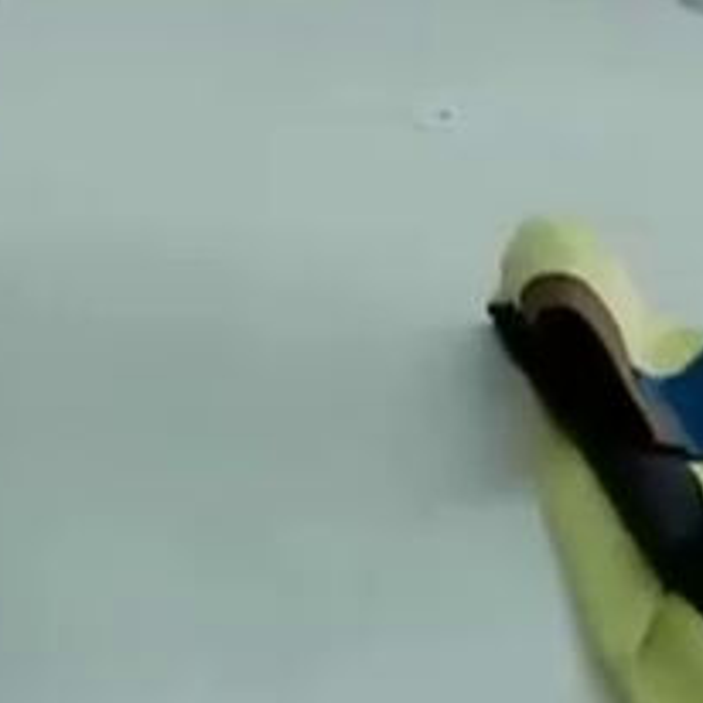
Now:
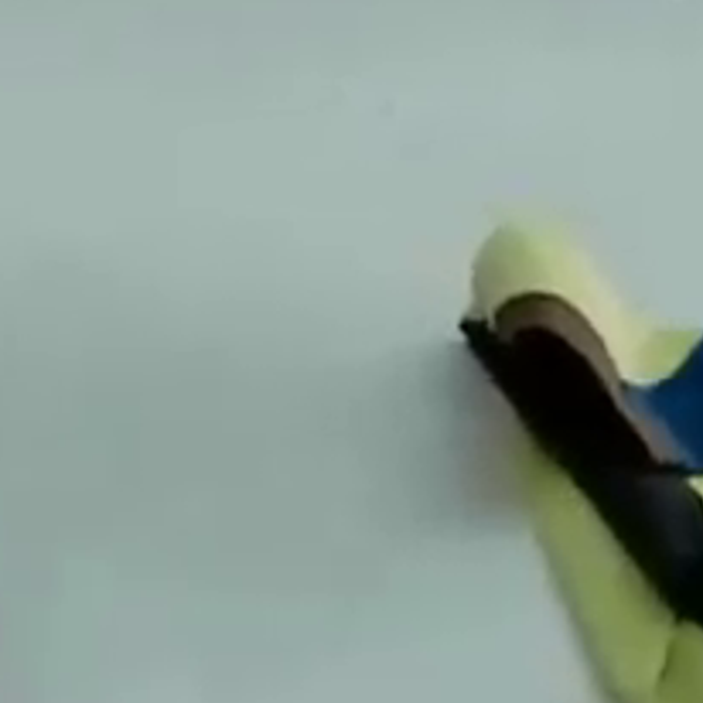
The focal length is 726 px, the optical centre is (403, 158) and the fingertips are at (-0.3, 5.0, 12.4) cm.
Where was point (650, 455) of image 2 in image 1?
[653, 437]
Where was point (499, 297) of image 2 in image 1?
[525, 278]
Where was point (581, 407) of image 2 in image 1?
[596, 389]
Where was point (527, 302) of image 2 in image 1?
[551, 281]
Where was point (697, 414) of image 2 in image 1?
out of view
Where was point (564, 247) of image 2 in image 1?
[591, 241]
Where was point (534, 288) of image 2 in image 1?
[558, 269]
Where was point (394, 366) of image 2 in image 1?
[419, 350]
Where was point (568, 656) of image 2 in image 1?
[562, 629]
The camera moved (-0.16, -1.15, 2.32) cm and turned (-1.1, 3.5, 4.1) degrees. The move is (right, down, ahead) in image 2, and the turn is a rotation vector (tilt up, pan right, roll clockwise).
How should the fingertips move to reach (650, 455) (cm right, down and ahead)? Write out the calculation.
Match in image 1: (653, 437)
Lens distortion: too large to triangulate
Depth ≈ 23.9 cm
Right of the camera ≈ 9.0 cm
Down from the camera ≈ 10.9 cm
Offset = (right, down, depth) - fingertips = (9.0, 10.9, 23.9) - (-0.3, 5.0, 12.4) = (9.3, 5.9, 11.5) cm
Is that point where the fingertips would close? no
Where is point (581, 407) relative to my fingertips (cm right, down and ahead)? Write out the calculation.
Match in image 1: (596, 389)
Lens distortion: significant, but it mostly cancels in the depth
Without the rotation = (596, 389) rotated by (1.1, -3.5, -4.1) degrees = (563, 358)
Disparity in y = 358 - 407 = -49 px
Pixels from centre = 358 - 158 = 200 px
Depth = (focal length × move down - pixels from centre × move ahead) / disparity = (726 × (-1.15) - 200 × 2.32) / (-49) = (-834.9 - 464) / (-49) = -1298.9 / (-49) = 26.5 cm
Right of the camera ≈ 6.9 cm
Down from the camera ≈ 9.7 cm
Offset = (right, down, depth) - fingertips = (6.9, 9.7, 26.5) - (-0.3, 5.0, 12.4) = (7.2, 4.7, 14.1) cm
Is that point where the fingertips would close? no
